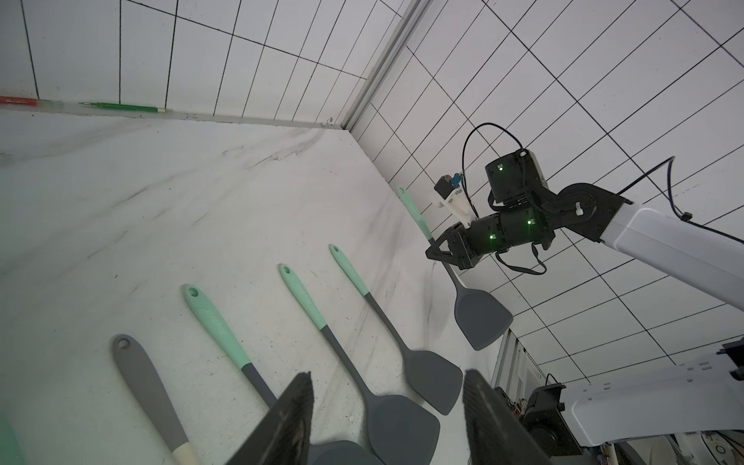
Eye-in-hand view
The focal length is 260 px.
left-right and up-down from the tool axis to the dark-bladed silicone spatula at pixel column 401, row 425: right: 23 millimeters and down: 294 millimeters
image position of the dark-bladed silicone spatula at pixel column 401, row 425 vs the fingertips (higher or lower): lower
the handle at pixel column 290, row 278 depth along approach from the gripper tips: 255 millimeters
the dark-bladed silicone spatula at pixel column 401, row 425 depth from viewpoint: 359 millimeters
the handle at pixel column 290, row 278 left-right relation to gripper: left
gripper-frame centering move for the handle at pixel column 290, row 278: left: 139 millimeters and down: 143 millimeters
